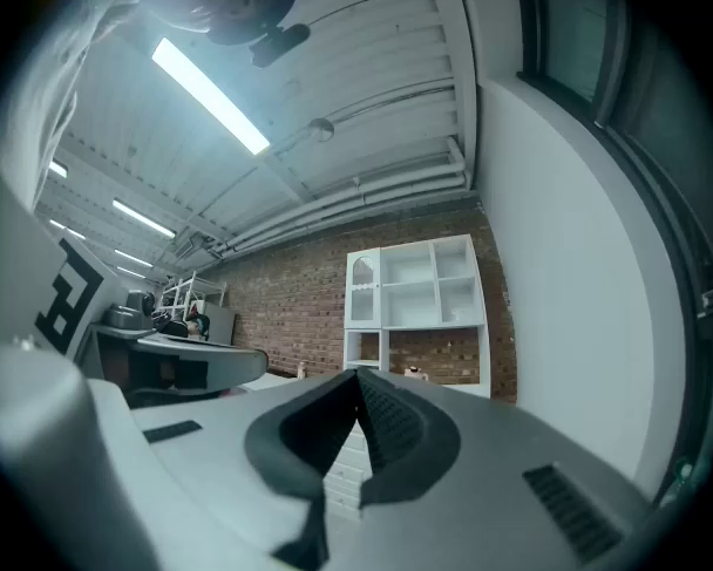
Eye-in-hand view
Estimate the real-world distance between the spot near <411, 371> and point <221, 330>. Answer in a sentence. In the real scene, the spot near <411, 371> and point <221, 330> are separated by 8.5 ft, point to point.
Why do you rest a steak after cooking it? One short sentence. Resting lets the juices settle so less runs out when you cut it.
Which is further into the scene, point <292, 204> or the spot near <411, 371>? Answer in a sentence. Comparing point <292, 204> with the spot near <411, 371>, the object at greater depth is point <292, 204>.
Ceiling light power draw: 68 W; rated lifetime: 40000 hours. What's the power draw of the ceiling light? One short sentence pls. The ceiling light draws 68 W.
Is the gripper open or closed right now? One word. Closed
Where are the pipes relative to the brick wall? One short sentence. The pipes run along the ceiling above the brick wall.
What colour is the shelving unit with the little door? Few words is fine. White
